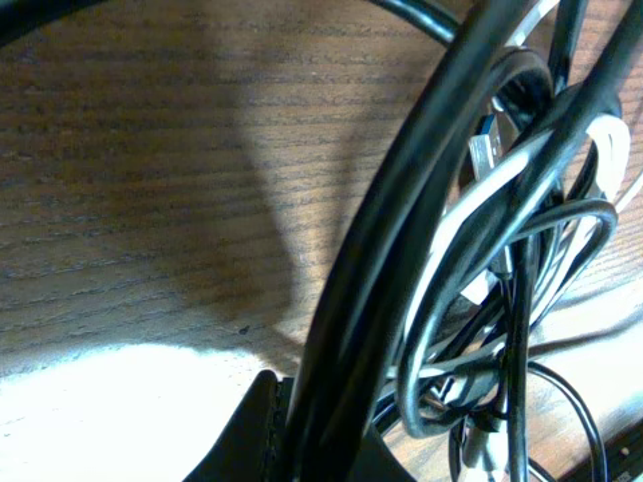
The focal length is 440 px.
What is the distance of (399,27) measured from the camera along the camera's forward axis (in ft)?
0.27

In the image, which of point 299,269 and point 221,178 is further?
point 299,269

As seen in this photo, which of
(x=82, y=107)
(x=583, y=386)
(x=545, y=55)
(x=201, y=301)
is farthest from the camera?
(x=583, y=386)

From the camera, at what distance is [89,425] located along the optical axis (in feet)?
0.28

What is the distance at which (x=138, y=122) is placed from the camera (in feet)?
0.21

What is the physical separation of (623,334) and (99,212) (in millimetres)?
296

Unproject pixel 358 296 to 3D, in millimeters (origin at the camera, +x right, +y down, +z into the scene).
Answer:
(6, 8, 67)

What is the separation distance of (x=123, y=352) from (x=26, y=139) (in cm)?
4.4

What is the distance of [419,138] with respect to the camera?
0.06m

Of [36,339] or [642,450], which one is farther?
[642,450]

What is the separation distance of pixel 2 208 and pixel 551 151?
0.10 meters

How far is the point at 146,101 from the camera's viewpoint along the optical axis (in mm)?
65

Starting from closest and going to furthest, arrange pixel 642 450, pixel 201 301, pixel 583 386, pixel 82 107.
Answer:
pixel 82 107 → pixel 201 301 → pixel 583 386 → pixel 642 450

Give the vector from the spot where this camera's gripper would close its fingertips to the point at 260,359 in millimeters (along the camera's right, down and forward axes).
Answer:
(-9, -5, 10)

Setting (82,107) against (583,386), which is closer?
(82,107)

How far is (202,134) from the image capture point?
0.235 ft

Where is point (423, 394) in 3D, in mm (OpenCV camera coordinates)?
(29, 43, 124)

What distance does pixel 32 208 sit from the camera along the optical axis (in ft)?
0.21

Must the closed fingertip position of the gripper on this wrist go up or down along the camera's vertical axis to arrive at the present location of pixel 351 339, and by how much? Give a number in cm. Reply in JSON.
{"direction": "up", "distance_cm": 1.8}

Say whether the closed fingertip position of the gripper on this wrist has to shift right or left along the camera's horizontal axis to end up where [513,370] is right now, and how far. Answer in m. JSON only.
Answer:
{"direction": "right", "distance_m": 0.061}

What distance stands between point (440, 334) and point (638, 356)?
26.3cm

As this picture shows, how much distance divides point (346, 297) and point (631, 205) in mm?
169

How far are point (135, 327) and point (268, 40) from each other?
5.7cm

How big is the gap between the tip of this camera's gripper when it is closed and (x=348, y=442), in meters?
0.03

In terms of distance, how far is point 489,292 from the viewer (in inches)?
4.99

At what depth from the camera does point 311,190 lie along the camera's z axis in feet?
0.29

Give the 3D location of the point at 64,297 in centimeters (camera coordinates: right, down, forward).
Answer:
(-4.4, 1.0, 7.2)
